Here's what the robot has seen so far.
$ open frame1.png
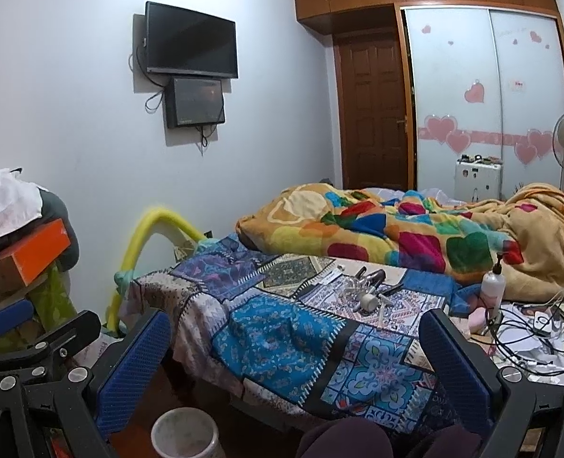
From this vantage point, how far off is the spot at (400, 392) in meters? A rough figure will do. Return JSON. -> {"value_m": 0.4}
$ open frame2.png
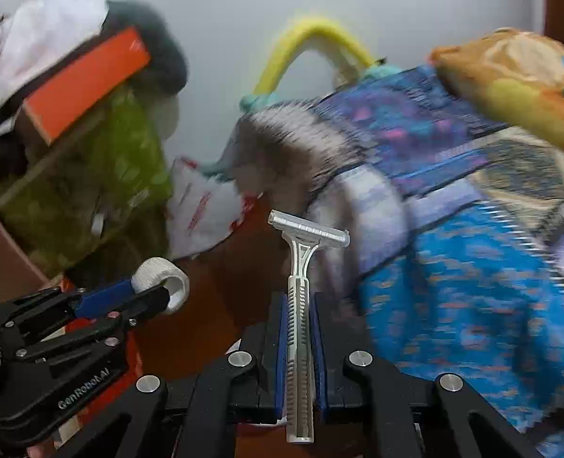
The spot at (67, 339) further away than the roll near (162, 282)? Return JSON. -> {"value": false}
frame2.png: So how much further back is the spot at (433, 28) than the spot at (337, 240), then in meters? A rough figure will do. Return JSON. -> {"value_m": 1.0}
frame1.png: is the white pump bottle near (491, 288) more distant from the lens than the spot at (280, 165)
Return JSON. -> {"value": false}
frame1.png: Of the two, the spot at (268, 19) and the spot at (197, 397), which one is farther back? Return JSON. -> {"value": "spot at (268, 19)"}
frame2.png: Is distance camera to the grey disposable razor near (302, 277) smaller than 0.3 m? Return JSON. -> {"value": true}
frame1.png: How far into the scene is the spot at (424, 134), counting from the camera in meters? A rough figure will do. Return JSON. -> {"value_m": 2.2}
